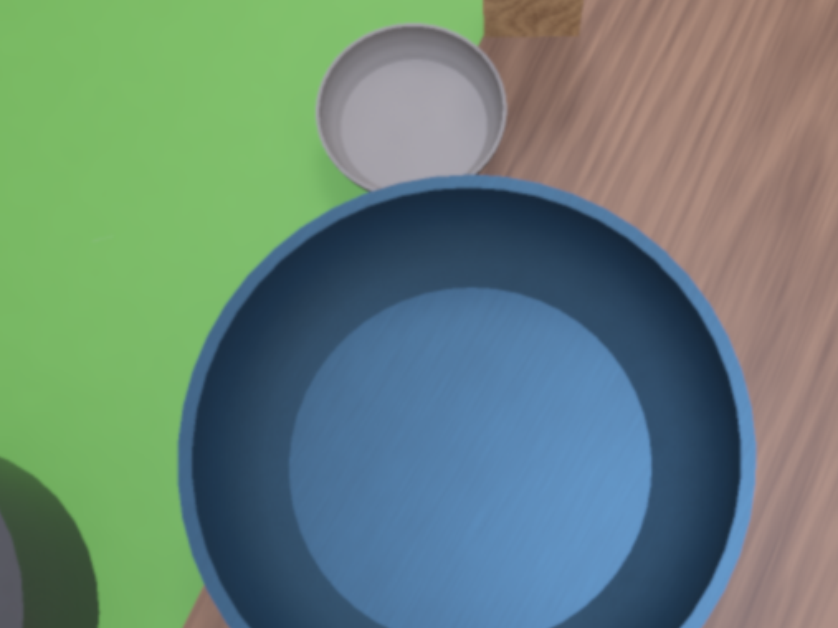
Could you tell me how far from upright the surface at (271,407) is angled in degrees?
51 deg
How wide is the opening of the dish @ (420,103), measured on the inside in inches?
2in
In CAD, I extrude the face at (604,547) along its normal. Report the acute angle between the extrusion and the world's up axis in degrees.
0 deg
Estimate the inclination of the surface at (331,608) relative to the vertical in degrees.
54 deg
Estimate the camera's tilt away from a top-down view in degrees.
17 deg
